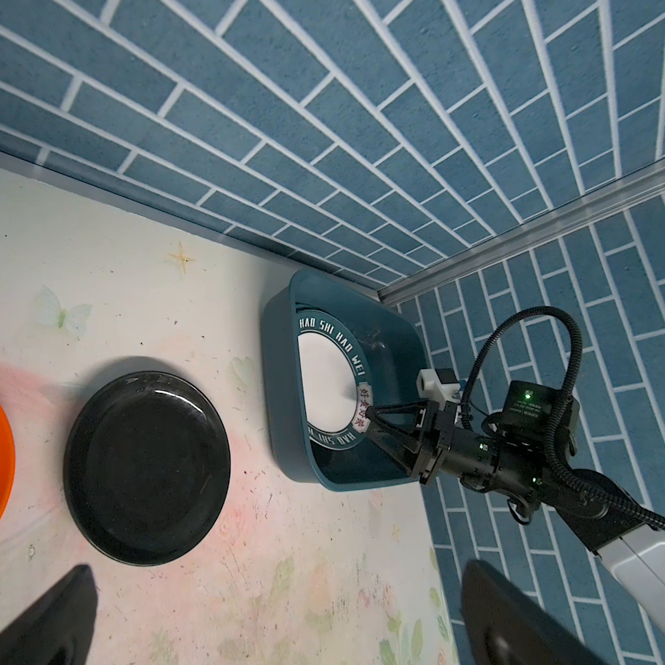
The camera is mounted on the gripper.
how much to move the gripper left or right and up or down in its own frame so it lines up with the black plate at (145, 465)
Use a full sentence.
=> The in-plane displacement from the gripper axis to the black plate at (145, 465) amounts to 11.6 cm to the left and 13.7 cm down.
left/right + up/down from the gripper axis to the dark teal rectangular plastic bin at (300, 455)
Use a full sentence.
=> Aligning the claw with the dark teal rectangular plastic bin at (300, 455) in the tool frame takes 2.2 cm to the right and 17.1 cm down.
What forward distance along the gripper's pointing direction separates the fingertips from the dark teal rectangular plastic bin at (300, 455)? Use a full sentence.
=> For the fingertips to be even with the dark teal rectangular plastic bin, the arm must advance 23.7 cm.
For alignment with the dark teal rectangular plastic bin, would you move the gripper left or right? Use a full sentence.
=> The dark teal rectangular plastic bin lies to the gripper's right.
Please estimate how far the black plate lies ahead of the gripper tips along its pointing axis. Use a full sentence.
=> In the gripper's forward direction, the gap from the tips to the black plate measures 18.6 cm.
